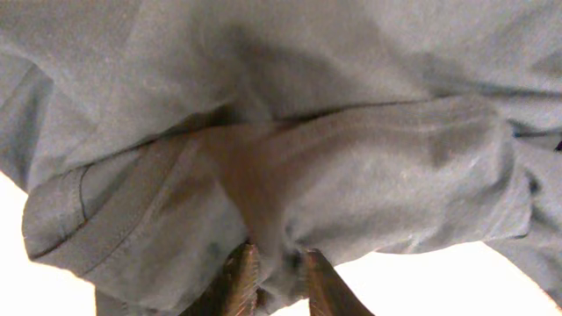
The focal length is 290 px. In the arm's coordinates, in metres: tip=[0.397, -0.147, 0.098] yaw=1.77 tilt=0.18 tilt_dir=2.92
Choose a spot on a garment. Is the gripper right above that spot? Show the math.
Garment: pixel (336, 126)
Where the gripper would land: (273, 201)
Error right in the image: about 0.031 m
Error up in the image: about 0.033 m
Image right, in the arm's axes = (cos(yaw), sin(yaw)) = (cos(1.77), sin(1.77)) = (-0.198, 0.980)
Image up, in the arm's axes = (-sin(yaw), cos(yaw)) = (-0.980, -0.198)
Move = error right * image right + error up * image up = 0.031 * (-0.198, 0.980) + 0.033 * (-0.980, -0.198) = (-0.038, 0.024) m
Goal = tip + move = (0.397, -0.147) + (-0.038, 0.024) = (0.359, -0.123) m
Distance to move = sqrt((-0.038)^2 + 0.024^2) = 0.045 m
Lined up (within 0.02 m)? 0.045 >= 0.02, so no
